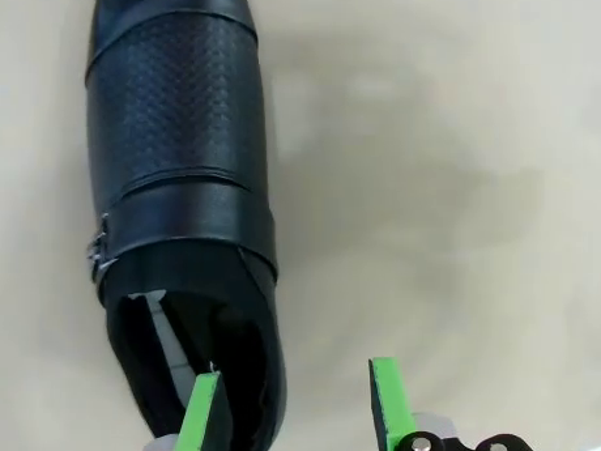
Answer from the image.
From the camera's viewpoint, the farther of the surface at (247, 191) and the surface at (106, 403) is the surface at (106, 403).
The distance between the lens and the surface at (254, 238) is 17.1 cm.
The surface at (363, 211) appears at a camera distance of 25.7 cm.
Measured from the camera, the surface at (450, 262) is 26.8 cm away.
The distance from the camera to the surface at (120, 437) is 28.5 cm.
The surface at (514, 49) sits 23.8 cm from the camera.
